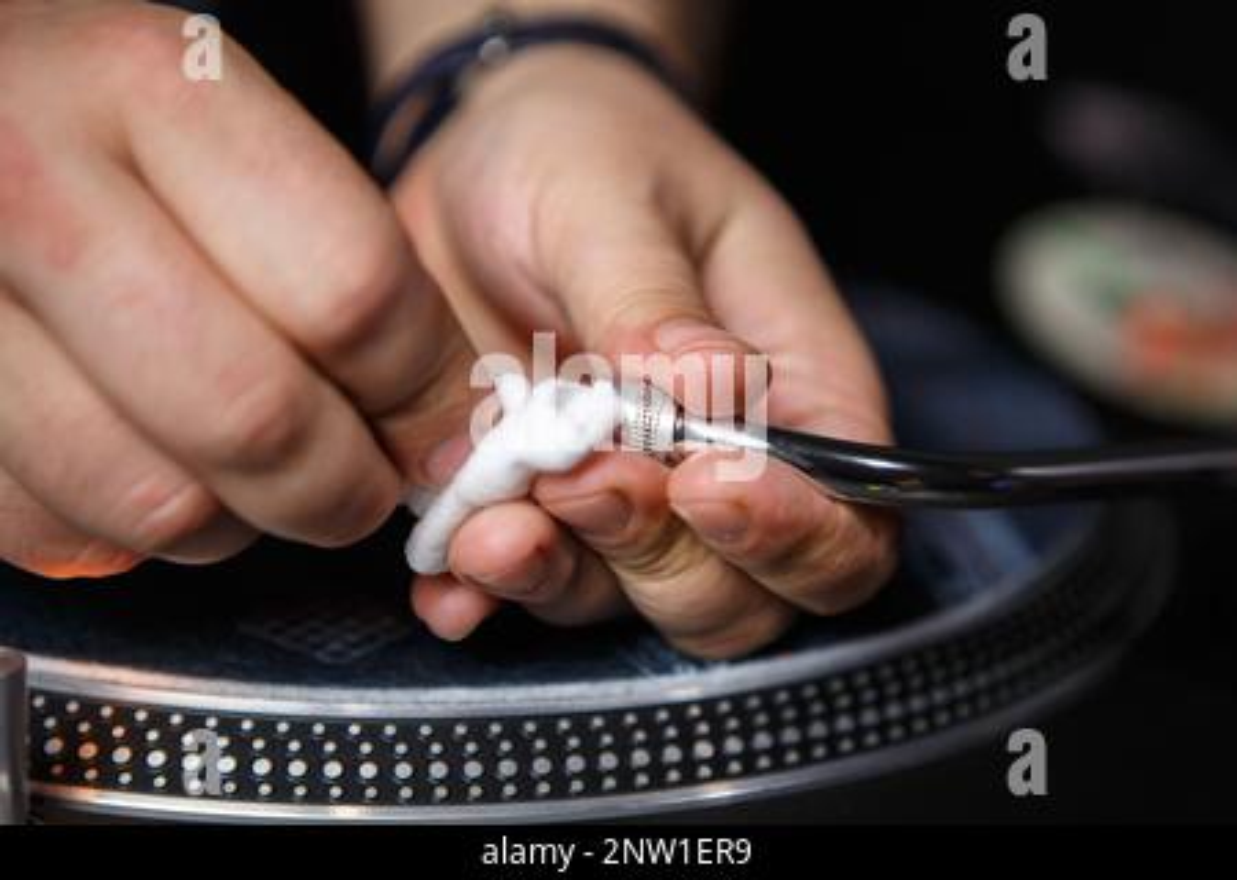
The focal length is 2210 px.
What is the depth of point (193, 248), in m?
0.339
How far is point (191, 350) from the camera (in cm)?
33.1
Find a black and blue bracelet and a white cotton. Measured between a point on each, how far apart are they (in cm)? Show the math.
Black and blue bracelet: at (474, 56), depth ~ 50.4 cm
White cotton: at (512, 457), depth ~ 35.3 cm
Difference across the image ~ 9.2 cm
Depth difference = 50.4 - 35.3 = 15.1 cm
Total distance = sqrt(difference across the image**2 + depth difference**2) = sqrt(9.2**2 + 15.1**2) = 17.7 cm
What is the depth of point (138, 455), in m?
0.346
